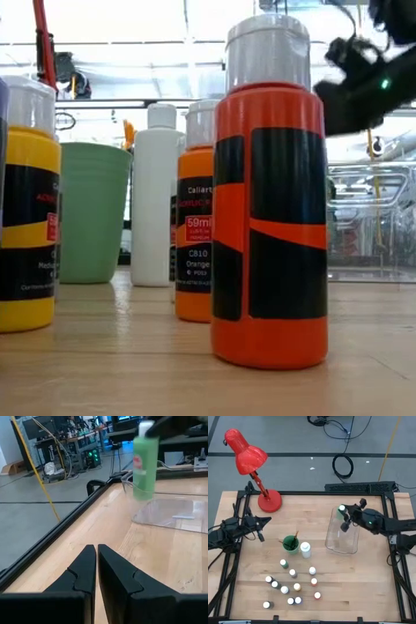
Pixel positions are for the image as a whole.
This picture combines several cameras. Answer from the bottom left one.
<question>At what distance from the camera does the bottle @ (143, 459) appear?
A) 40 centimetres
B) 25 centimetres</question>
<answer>A)</answer>
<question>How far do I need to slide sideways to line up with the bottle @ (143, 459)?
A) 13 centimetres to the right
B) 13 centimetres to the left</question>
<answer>A)</answer>
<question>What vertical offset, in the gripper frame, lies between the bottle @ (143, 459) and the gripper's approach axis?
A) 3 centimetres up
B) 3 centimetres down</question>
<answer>A)</answer>
